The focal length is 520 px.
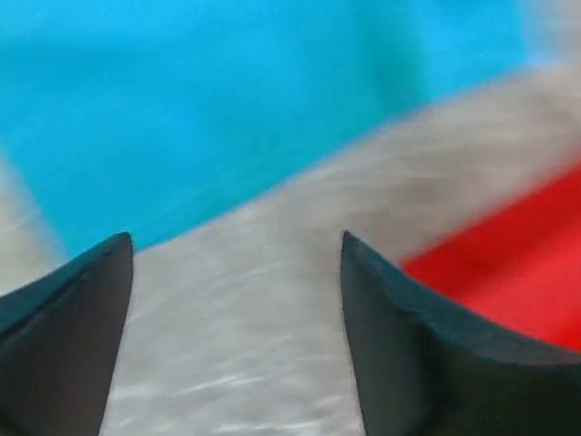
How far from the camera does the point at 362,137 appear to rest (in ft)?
1.101

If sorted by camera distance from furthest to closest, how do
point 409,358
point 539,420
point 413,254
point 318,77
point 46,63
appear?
point 413,254 → point 318,77 → point 46,63 → point 409,358 → point 539,420

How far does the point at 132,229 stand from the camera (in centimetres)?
30.9

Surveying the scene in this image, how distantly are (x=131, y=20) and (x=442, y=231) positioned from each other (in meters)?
0.259

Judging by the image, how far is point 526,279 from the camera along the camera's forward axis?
0.340 meters

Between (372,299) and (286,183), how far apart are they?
0.225 metres

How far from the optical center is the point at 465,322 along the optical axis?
8.8cm

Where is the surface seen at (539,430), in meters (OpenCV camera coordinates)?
(0.025, 0.021, 0.055)

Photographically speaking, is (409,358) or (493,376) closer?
(493,376)

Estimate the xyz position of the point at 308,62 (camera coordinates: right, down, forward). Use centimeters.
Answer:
(1.1, -9.2, 30.2)

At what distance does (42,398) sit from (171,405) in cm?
30.8

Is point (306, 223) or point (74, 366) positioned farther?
point (306, 223)

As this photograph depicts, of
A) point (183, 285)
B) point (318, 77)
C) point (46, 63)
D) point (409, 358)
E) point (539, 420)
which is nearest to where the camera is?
point (539, 420)

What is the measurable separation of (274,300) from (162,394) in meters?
0.103

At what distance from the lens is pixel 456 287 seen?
13.41 inches

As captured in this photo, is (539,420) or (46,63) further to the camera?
(46,63)

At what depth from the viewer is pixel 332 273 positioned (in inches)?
14.69

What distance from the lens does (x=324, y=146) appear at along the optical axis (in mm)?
329

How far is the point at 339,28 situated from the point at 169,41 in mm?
100

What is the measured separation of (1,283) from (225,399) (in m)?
0.181

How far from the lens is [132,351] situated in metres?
0.345

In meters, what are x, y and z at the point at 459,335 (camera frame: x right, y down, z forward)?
(0.025, 0.018, 0.081)

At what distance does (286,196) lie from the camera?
335 mm
